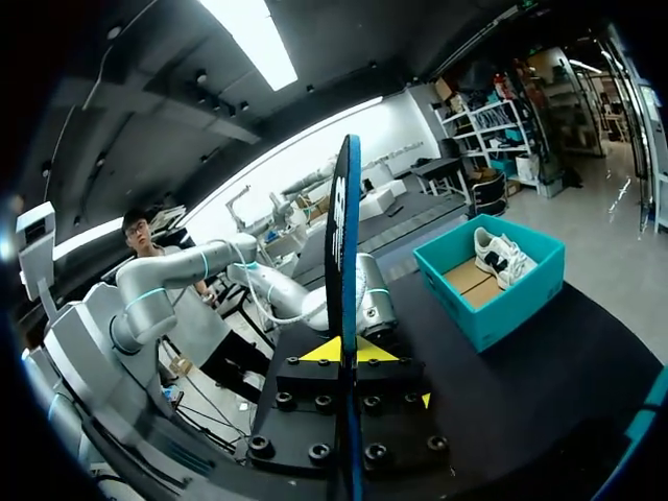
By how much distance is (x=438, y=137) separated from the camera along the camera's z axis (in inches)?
161.09

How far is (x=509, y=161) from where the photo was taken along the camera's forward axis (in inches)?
103.59

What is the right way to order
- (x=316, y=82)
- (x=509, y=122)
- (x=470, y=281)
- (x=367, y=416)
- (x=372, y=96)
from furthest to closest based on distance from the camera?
(x=372, y=96) → (x=316, y=82) → (x=509, y=122) → (x=470, y=281) → (x=367, y=416)

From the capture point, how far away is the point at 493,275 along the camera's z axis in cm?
57.3

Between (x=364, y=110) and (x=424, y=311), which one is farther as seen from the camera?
(x=364, y=110)

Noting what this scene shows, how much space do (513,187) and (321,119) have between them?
3.97m

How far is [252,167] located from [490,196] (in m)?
4.64

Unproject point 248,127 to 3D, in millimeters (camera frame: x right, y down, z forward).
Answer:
(-2041, -2589, 3507)

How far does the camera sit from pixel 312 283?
1322mm

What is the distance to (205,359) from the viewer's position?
0.99m

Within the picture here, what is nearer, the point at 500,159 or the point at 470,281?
the point at 470,281

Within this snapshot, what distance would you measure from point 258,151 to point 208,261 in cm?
473.2

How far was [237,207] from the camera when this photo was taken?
1.91 meters

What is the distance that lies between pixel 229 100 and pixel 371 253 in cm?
351.4

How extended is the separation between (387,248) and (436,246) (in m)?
0.57

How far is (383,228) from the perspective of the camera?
155.5cm

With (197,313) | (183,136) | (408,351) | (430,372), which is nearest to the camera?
(430,372)

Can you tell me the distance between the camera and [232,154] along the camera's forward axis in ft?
13.76

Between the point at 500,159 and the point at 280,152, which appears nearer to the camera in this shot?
the point at 500,159

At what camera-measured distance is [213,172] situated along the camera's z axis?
4279 millimetres

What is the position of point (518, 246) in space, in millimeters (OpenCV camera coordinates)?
(488, -29, 503)

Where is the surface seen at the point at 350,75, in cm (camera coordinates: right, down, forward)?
(-1.0, -406.1, 368.0)

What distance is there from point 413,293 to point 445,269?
141mm
